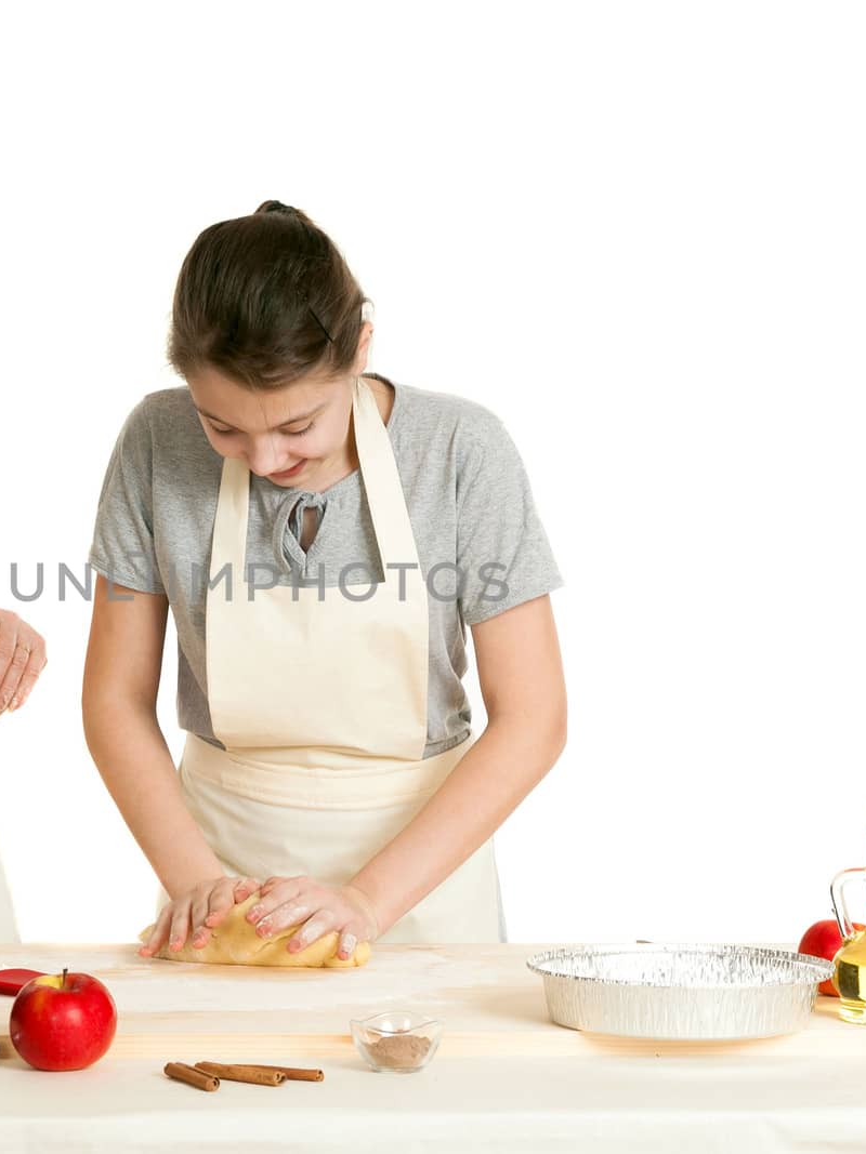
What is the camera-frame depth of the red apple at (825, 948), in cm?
208.2
